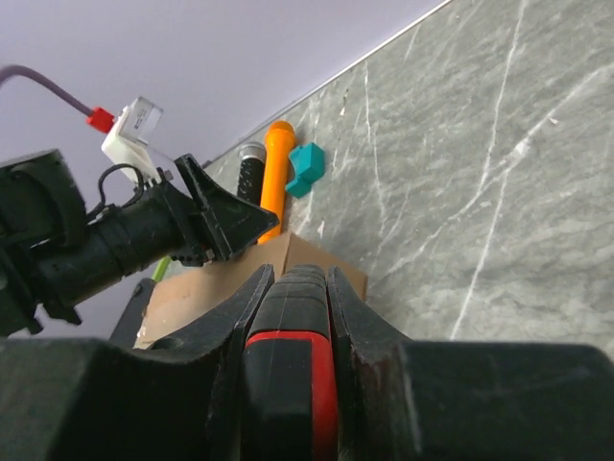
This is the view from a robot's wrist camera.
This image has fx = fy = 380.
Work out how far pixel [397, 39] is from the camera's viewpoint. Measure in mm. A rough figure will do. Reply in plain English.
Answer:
The camera depth at pixel [397, 39] is 536 millimeters.
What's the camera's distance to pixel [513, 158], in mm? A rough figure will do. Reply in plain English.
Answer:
Pixel [513, 158] has a depth from the camera of 314 millimeters.
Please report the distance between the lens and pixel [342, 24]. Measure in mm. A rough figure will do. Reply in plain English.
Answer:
In this image, the depth of pixel [342, 24] is roughly 573 millimeters.
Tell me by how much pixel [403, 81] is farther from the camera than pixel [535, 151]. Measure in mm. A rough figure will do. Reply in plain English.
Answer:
Measured from the camera, pixel [403, 81] sits behind pixel [535, 151] by 178 millimeters.
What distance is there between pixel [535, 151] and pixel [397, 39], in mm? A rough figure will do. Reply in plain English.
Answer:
As the crow flies, pixel [535, 151] to pixel [397, 39] is 319 millimeters.
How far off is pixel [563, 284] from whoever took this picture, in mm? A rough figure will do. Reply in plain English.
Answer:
Pixel [563, 284] sits 245 millimeters from the camera.
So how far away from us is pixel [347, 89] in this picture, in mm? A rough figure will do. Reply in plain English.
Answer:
Pixel [347, 89] has a depth from the camera of 575 millimeters.
